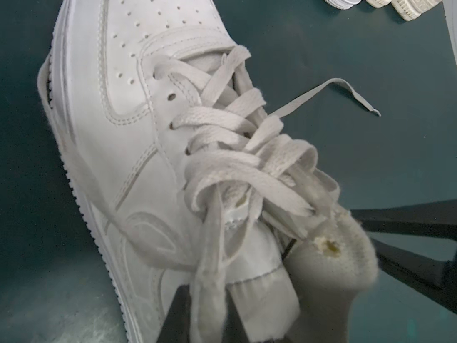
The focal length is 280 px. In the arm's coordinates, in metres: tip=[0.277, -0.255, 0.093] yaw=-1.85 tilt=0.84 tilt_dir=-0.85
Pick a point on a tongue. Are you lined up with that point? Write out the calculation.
Tongue: pixel (257, 286)
Where the gripper would land if lowered vertically: (135, 268)
Error right in the picture ≈ 0.010 m
Error up in the picture ≈ 0.007 m, after correcting for the viewing angle (in raw pixels, the point is below the landing spot)
Picture right, in the arm's axes = (cos(yaw), sin(yaw)) = (cos(-1.85), sin(-1.85)) = (-0.276, -0.961)
Picture up, in the arm's axes = (-sin(yaw), cos(yaw)) = (0.961, -0.276)
Move = error right × picture right + error up × picture up = 0.010 × (-0.276, -0.961) + 0.007 × (0.961, -0.276) = (0.004, -0.012) m
New position = tip + move = (0.277, -0.255) + (0.004, -0.012) = (0.281, -0.267) m
Distance to move = √(0.004² + (-0.012)²) = 0.013 m
Lined up (within 0.02 m)? 0.013 < 0.02, so yes
